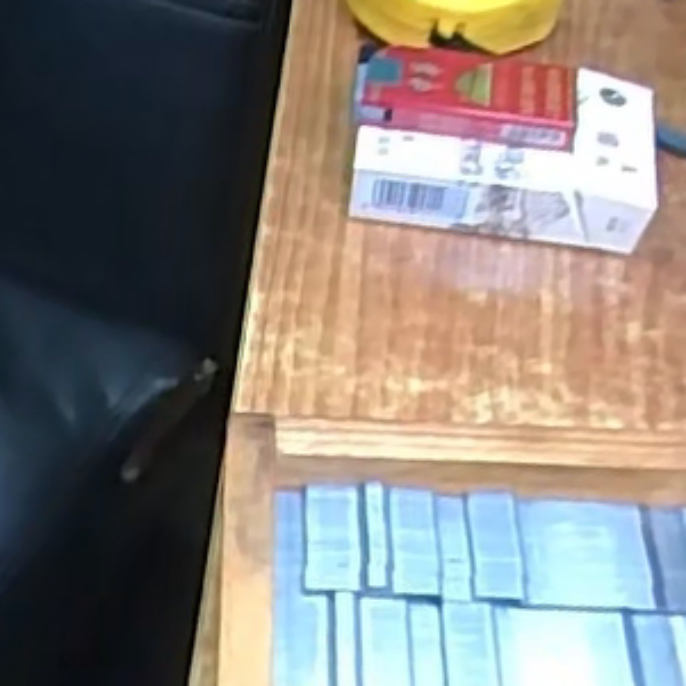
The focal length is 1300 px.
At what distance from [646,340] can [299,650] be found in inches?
5.77

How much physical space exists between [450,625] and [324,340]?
0.317 feet

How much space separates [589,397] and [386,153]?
9.5 cm

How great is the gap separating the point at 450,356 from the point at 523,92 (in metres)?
0.086

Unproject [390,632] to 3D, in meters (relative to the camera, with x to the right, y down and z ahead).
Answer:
(0.011, 0.068, 0.311)

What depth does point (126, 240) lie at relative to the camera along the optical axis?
2.791ft

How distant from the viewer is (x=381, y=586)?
0.315 metres

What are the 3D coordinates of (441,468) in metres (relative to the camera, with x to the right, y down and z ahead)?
(0.024, 0.031, 0.327)

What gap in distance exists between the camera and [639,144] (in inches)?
16.13

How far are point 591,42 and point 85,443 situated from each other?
1.407ft

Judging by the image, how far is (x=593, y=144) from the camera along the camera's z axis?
1.324 feet

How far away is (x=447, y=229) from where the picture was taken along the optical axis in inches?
15.98

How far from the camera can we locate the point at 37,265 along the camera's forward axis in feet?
2.875

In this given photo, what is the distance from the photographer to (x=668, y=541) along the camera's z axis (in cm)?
33.6

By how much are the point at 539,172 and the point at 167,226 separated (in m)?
0.476

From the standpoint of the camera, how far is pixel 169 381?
32.36 inches

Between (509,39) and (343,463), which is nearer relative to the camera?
(343,463)

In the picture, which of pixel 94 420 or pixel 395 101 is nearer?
pixel 395 101

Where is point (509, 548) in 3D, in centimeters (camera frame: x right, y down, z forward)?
(4.1, 5.1, 32.9)

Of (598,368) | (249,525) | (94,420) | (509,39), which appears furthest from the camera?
(94,420)

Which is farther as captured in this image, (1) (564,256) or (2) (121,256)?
(2) (121,256)

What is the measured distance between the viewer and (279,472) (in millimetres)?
325

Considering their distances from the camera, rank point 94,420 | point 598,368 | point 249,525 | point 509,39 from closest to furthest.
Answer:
1. point 249,525
2. point 598,368
3. point 509,39
4. point 94,420
